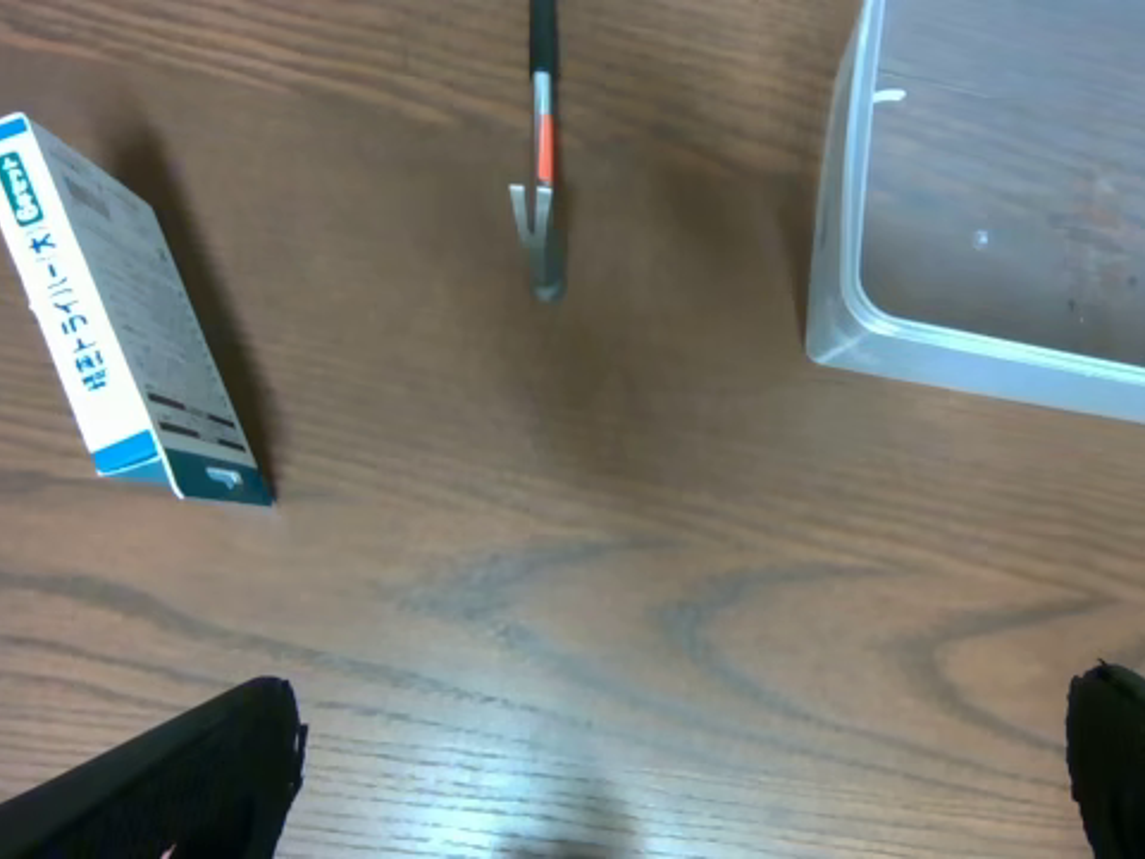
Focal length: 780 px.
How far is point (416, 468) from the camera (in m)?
0.335
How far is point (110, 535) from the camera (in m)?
0.314
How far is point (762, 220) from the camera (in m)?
0.376
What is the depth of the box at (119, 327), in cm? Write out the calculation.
Real size ≈ 14.6 cm
Edges: (34, 122), (189, 497)
Size in the image = √((189 - 34)² + (497 - 122)²) = 406 px
Depth = focal length · real size / size in the image = 780 · 14.6 / 406 = 28.0 cm
